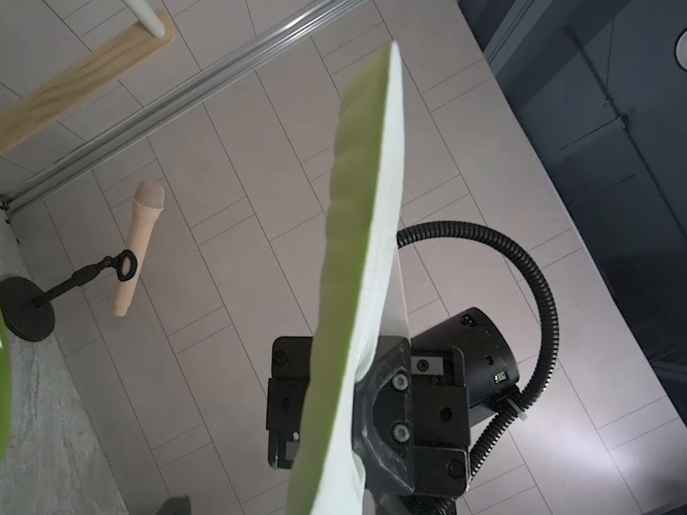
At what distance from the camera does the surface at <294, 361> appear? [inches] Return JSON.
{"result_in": 9.3}
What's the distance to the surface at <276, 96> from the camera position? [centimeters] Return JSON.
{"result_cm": 79.2}
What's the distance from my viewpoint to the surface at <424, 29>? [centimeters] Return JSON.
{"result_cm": 81.8}
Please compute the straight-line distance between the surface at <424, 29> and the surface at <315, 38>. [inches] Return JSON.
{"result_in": 8.1}
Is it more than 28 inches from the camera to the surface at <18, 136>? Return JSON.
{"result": false}
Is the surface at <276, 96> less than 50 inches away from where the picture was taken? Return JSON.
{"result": true}
